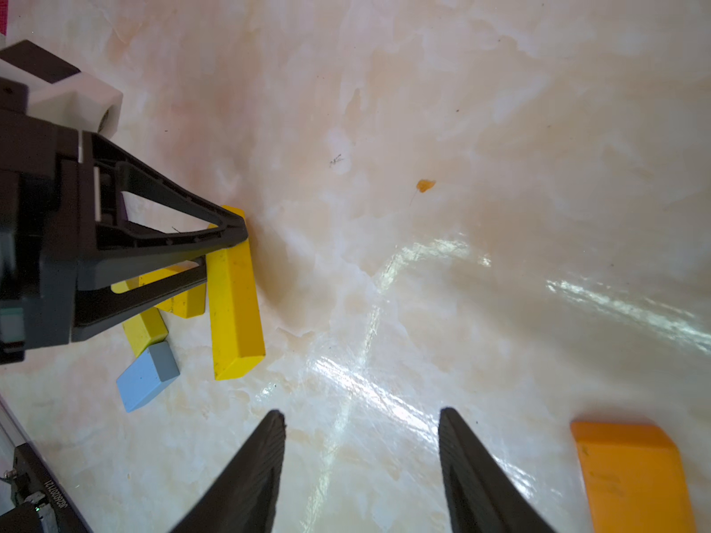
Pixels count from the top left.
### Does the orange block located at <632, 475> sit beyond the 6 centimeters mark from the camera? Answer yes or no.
yes

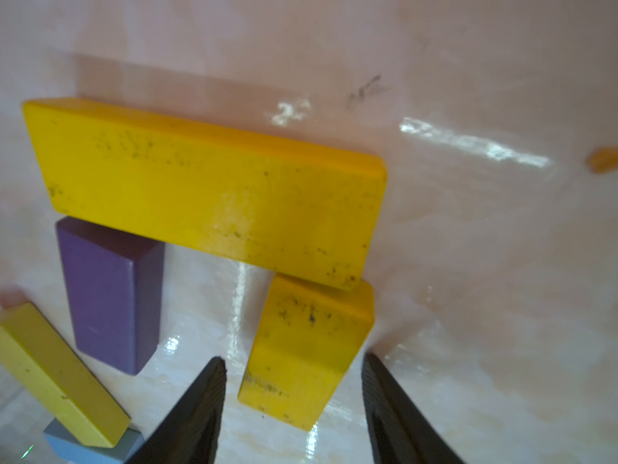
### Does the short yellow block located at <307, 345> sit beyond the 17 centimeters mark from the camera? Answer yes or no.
no

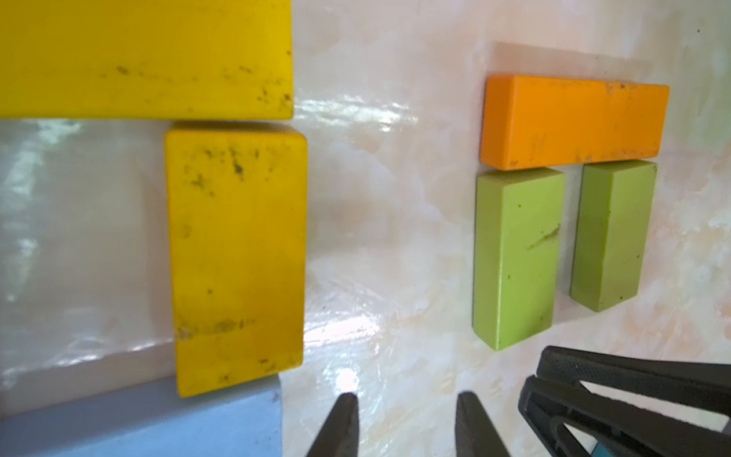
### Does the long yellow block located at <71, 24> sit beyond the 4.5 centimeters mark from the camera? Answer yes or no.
yes

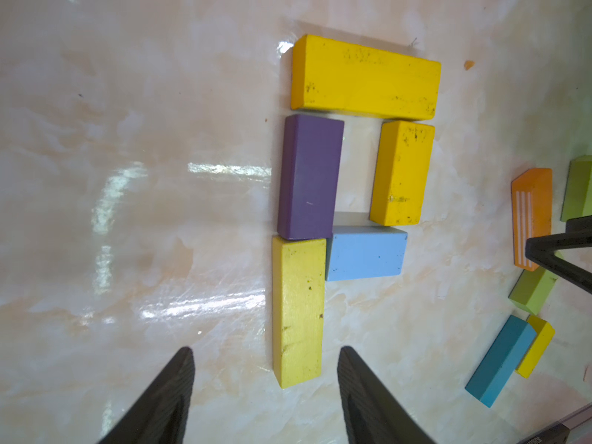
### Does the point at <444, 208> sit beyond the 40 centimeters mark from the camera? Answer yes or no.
no

